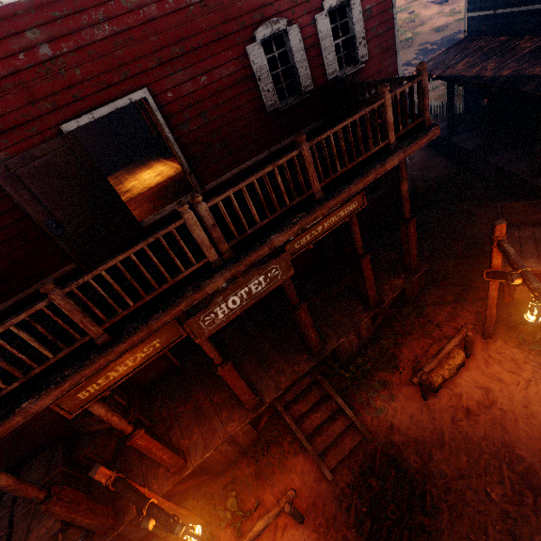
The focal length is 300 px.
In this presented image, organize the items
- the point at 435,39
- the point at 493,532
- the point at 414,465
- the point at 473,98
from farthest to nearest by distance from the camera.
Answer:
the point at 435,39 > the point at 473,98 > the point at 414,465 > the point at 493,532

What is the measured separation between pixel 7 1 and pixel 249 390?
7989 millimetres

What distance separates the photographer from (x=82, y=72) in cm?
545

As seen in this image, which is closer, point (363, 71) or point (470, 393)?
point (470, 393)

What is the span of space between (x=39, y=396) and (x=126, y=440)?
7.39 ft

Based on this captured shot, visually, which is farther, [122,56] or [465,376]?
[465,376]

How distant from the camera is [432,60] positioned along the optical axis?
531 inches

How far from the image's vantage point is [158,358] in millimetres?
8520

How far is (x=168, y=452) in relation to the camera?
6.21m

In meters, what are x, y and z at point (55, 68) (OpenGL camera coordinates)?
(-3.71, 3.49, -5.27)

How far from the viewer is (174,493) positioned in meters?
6.85

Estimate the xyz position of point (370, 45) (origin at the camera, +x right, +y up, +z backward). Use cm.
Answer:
(273, 614, -814)

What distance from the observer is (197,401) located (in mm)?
7715

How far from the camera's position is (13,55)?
4.97 meters

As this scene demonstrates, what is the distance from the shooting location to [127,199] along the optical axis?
9217 mm

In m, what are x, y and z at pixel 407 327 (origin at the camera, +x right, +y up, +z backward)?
(3.81, -1.59, -8.24)

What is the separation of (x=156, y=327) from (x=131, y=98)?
4.50m

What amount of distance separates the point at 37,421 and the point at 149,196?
20.8 ft

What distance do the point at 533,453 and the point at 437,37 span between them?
36.6 meters

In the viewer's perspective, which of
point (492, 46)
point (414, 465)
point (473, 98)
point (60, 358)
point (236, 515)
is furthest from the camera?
point (473, 98)

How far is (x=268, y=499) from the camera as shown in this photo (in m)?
6.40

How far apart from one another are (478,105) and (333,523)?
17.2 metres
